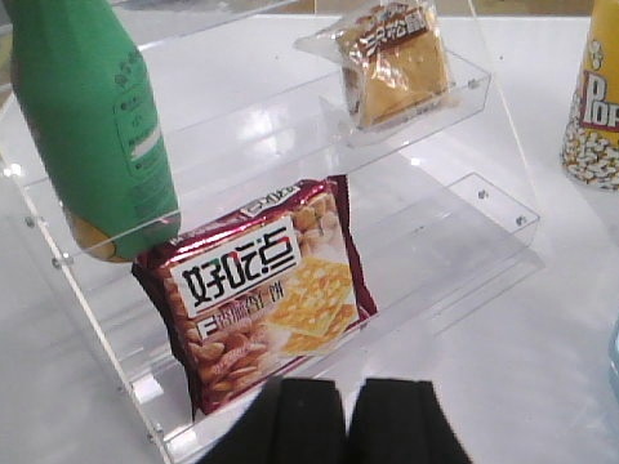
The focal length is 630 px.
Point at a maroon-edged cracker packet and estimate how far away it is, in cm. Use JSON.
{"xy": [255, 290], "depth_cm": 39.0}
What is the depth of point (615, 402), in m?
0.45
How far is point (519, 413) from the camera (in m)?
0.44
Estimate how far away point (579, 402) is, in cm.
44.4
